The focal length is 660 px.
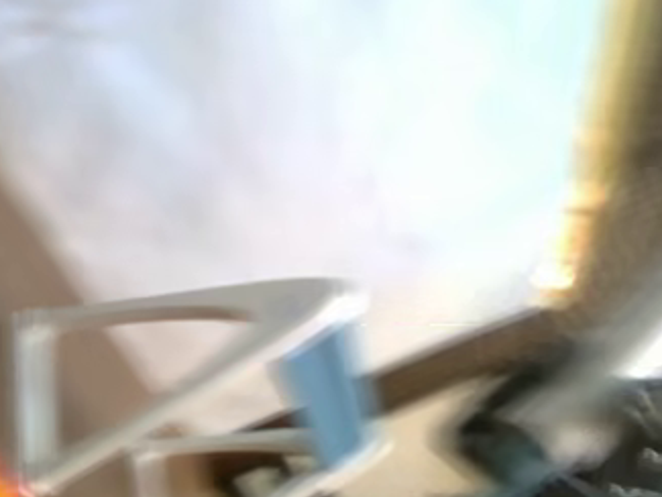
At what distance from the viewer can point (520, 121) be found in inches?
33.89

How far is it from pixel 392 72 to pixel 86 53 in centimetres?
32.4

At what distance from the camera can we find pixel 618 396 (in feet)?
1.048

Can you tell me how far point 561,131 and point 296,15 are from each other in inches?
16.04

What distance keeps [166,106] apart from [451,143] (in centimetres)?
35.9

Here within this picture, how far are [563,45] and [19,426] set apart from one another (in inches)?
27.10

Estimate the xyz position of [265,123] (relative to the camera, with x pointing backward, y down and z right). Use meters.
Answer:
(-0.727, -0.136, -0.073)

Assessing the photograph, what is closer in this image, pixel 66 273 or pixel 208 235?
pixel 66 273

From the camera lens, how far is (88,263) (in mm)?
736

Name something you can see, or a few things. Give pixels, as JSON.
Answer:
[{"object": "stand", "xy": [196, 418]}]

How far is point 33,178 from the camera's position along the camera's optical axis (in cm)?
65.8

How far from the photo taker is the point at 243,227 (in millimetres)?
825

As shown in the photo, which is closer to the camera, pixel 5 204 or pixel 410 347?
pixel 5 204

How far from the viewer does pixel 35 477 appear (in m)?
0.425

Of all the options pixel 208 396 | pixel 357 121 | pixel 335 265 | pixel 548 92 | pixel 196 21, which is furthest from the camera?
pixel 335 265

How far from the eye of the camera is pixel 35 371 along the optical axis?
1.566ft

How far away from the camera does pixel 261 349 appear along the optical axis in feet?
1.595

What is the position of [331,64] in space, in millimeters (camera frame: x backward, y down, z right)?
(-704, -190, -3)
